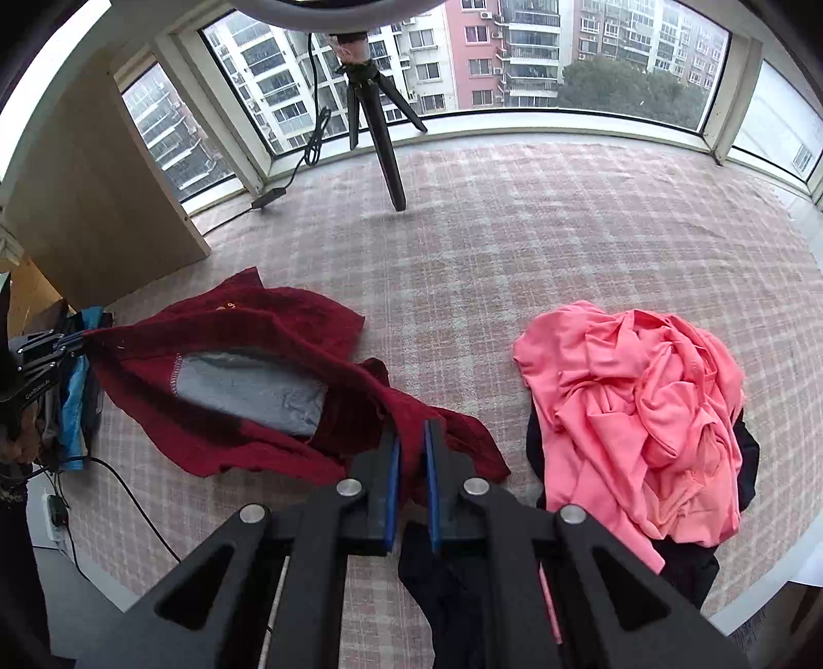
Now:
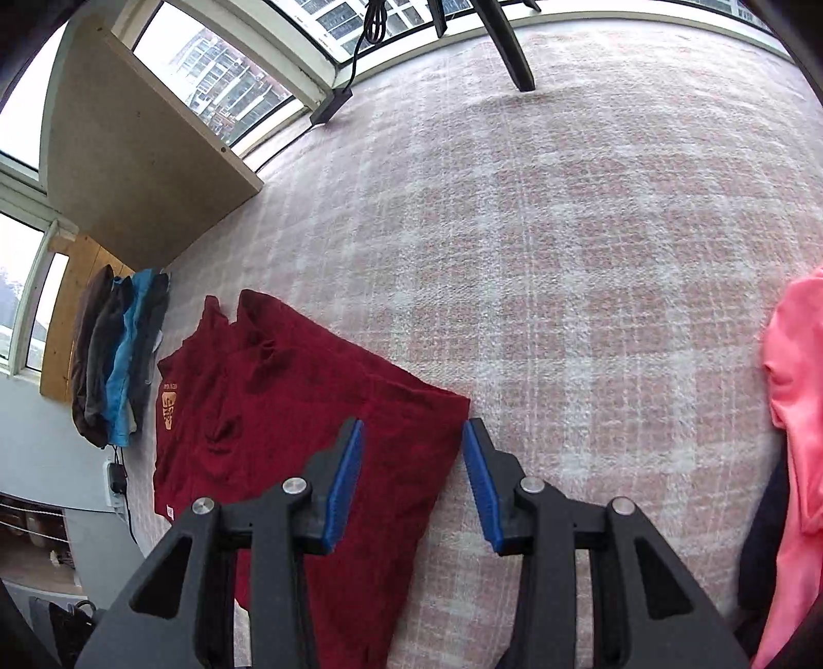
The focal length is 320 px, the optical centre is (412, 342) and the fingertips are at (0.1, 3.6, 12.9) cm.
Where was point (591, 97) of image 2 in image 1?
[438, 216]
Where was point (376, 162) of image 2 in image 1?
[302, 253]
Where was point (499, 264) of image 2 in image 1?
[373, 322]
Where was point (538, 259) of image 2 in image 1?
[392, 319]
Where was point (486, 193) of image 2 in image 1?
[367, 283]
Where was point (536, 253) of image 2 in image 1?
[391, 316]
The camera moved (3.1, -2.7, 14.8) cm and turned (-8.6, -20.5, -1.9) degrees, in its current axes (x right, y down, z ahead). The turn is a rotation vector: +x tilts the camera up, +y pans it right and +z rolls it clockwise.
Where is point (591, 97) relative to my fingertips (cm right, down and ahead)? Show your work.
Match in image 1: (438, 216)
Lens distortion: too large to triangulate
Estimated depth: about 13.9 cm
Right of the camera: about 12.0 cm
Down from the camera: about -16.3 cm
Offset = (right, down, depth) - fingertips = (12.0, -16.3, 13.9) - (0.1, 3.6, 12.9) = (11.9, -19.9, 1.0) cm
Between the fingers? no
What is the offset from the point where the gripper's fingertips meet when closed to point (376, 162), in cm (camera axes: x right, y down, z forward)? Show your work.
Match in image 1: (302, 253)
Lens distortion: too large to triangulate
Estimated depth: about 21.7 cm
Right of the camera: about -2.7 cm
Down from the camera: about -13.9 cm
Offset = (right, down, depth) - fingertips = (-2.7, -13.9, 21.7) - (0.1, 3.6, 12.9) = (-2.8, -17.5, 8.8) cm
Between the fingers? no
